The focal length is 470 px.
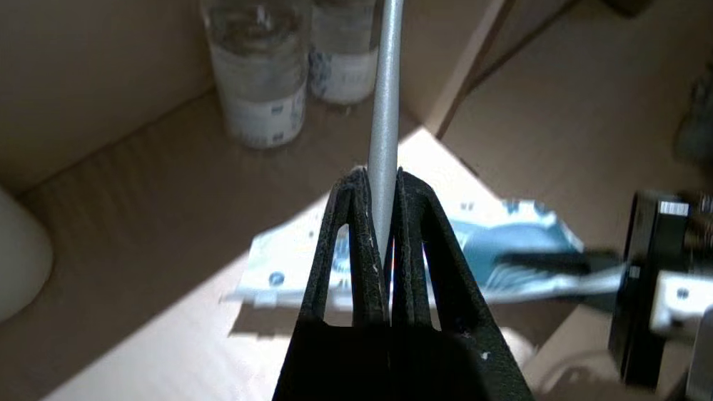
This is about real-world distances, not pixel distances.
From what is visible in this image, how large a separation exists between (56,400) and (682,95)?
6.029ft

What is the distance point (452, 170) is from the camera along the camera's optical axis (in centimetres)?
42.3

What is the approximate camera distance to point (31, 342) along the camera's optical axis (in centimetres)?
31.4

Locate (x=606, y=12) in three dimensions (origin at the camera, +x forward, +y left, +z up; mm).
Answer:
(1656, -875, 661)

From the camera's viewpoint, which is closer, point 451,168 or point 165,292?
point 165,292

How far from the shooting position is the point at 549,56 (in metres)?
1.538

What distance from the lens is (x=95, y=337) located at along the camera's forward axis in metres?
0.321

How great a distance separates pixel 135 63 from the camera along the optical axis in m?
0.348

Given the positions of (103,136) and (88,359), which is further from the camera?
(103,136)

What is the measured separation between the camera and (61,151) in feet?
1.171

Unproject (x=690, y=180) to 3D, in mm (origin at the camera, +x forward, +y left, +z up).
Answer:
(1410, -993, 58)

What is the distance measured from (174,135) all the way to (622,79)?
1.565 metres

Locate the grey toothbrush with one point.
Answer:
(386, 74)

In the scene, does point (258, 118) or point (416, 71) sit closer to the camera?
point (258, 118)

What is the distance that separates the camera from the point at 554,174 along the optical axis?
4.433 ft

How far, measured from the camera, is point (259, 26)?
0.927 ft

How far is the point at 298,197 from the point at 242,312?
0.105 meters

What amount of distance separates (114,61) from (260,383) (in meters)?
0.254

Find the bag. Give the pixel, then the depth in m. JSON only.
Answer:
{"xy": [511, 238], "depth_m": 0.304}
